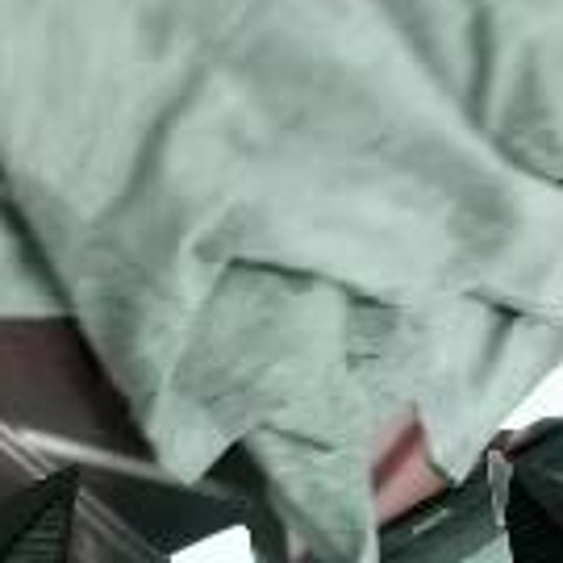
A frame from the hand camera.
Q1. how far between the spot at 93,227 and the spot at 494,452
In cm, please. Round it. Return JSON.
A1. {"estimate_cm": 27}

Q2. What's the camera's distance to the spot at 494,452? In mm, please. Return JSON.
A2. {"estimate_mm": 515}

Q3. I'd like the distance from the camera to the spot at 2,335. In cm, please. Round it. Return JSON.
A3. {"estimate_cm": 33}

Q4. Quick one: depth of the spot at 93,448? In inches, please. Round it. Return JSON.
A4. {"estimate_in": 14}

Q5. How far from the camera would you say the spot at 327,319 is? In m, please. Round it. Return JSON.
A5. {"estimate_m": 0.40}

